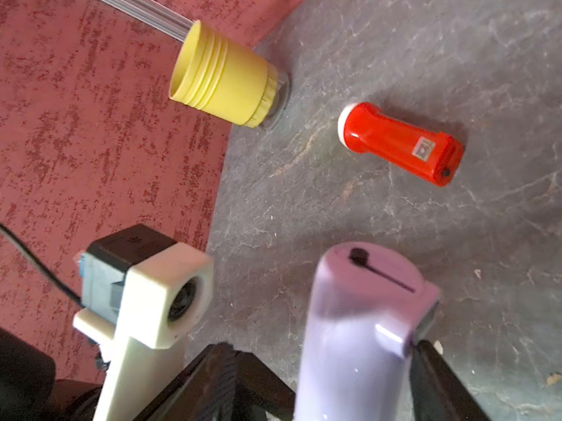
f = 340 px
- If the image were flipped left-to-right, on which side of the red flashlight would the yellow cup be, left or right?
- right
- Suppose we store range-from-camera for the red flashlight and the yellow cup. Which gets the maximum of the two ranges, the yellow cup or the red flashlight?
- the yellow cup
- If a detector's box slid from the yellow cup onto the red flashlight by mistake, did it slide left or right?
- right
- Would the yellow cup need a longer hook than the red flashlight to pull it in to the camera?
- yes
